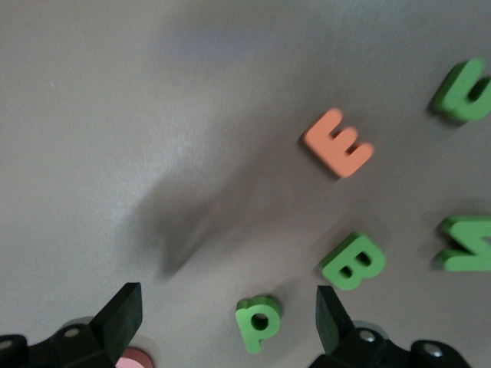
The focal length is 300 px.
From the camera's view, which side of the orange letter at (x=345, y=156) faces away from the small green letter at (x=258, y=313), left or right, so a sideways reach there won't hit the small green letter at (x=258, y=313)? right
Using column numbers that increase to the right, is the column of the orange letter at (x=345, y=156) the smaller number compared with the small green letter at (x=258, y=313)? no
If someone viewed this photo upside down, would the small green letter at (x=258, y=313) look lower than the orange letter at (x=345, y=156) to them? no
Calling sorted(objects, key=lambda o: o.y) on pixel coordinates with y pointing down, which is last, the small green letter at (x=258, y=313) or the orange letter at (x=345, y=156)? the small green letter
